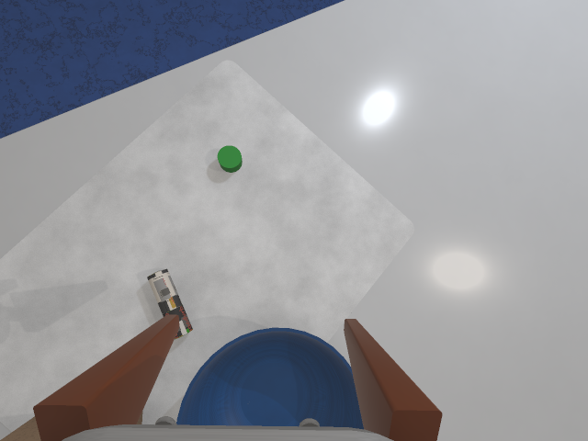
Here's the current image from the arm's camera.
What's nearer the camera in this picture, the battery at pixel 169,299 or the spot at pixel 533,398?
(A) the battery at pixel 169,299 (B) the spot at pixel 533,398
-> A
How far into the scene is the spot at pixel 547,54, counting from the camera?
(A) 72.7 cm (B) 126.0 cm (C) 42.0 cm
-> C
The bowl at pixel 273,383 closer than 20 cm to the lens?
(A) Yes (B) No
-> B
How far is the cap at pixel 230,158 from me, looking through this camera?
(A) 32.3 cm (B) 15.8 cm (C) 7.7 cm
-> A
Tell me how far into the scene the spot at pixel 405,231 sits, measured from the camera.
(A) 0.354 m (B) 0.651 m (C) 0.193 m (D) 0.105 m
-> A
